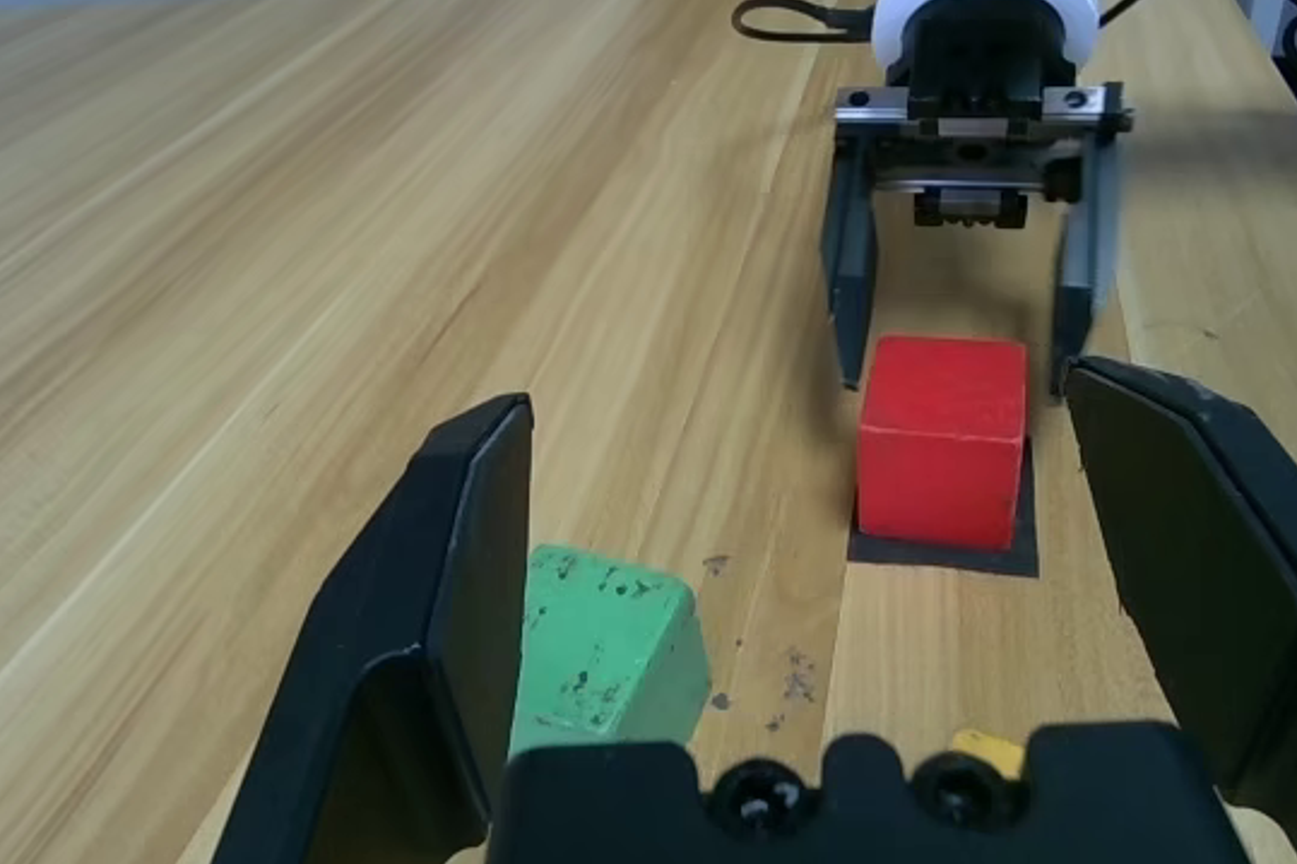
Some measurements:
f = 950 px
Q: Out of the green block at [617, 672] and the red block at [942, 419], which one is the farther away?
A: the red block
Q: Quick check: width of the red block at [942, 419] (centimeters)?
A: approx. 3.9 cm
Q: How long does the red block at [942, 419] measure from end to end (centimeters)?
A: approx. 5.5 cm
Q: I want to know how far the red block at [942, 419] is from the green block at [617, 672]. [centimeters]
A: approx. 10.6 cm
